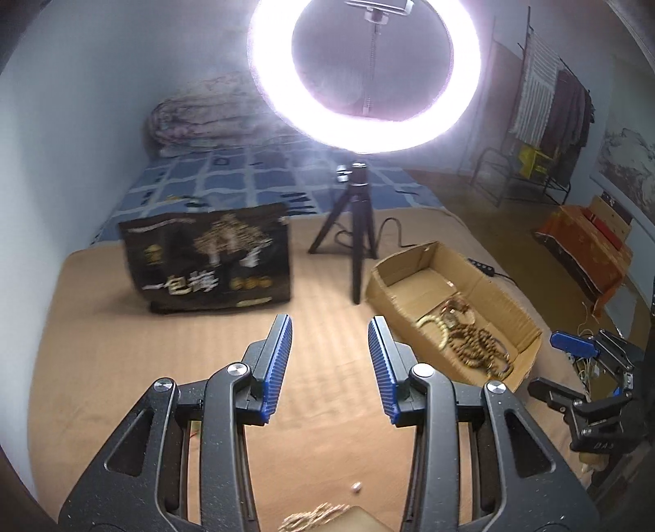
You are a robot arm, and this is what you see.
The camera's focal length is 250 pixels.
Prompt: Let me know the depth of the surface at column 467, row 199.
Response: Somewhere near 1552mm.

Prompt: Compared with the surface at column 195, row 93, is the surface at column 290, row 426 closer to the camera?
Response: yes

Prompt: Report the depth value at the surface at column 206, row 89.
Response: 706mm or so.

